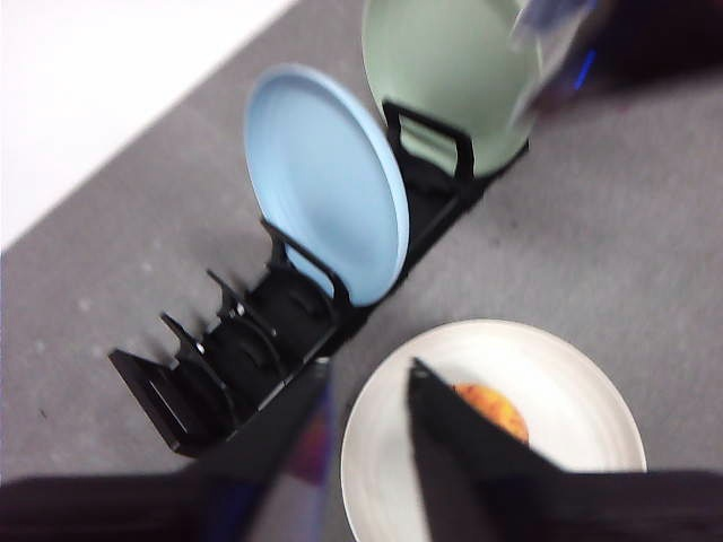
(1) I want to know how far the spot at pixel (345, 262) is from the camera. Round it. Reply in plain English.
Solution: I'd say 45 cm.
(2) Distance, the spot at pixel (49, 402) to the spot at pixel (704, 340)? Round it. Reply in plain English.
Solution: About 60 cm.
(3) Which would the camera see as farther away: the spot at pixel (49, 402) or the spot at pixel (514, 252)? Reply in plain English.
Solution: The farther one is the spot at pixel (49, 402).
